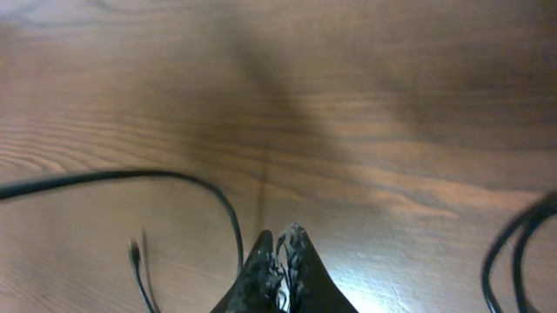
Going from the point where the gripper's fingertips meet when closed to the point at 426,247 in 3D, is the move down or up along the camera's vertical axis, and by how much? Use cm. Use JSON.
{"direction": "down", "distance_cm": 2.9}

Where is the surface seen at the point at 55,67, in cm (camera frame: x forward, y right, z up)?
(41.7, -32.9, 13.1)

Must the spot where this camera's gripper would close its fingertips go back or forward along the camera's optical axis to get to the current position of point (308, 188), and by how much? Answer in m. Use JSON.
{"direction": "forward", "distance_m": 0.140}

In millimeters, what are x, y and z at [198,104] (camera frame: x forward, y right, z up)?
(293, -80, 52)

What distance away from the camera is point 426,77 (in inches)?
8.09

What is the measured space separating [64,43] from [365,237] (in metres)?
0.49

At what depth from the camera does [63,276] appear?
0.36 m

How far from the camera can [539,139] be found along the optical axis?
0.17 meters

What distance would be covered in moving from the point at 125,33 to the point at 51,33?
0.577 ft

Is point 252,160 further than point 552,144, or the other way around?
point 252,160

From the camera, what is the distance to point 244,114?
0.879ft

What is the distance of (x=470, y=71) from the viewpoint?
0.638 feet

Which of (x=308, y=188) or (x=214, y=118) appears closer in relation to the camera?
(x=308, y=188)

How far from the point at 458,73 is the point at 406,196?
9.4cm

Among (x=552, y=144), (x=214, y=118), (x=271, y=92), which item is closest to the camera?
(x=552, y=144)

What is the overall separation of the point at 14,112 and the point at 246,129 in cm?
44.2

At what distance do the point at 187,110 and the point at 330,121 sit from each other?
0.15 meters

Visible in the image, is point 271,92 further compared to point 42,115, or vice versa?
point 42,115

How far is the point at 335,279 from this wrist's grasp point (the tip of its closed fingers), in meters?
0.14

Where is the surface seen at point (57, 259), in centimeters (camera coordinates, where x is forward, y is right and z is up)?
(36.7, -28.7, -13.7)

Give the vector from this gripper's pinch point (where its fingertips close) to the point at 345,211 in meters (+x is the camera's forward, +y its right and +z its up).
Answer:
(0.125, 0.055, -0.009)

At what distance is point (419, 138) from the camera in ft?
0.67

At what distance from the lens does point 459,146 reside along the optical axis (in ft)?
0.63

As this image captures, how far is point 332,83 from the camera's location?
23.5 cm

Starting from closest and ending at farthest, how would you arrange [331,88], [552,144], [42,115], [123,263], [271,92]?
[552,144] < [331,88] < [271,92] < [123,263] < [42,115]

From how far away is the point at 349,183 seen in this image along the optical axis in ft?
0.73

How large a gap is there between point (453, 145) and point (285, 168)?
128 mm
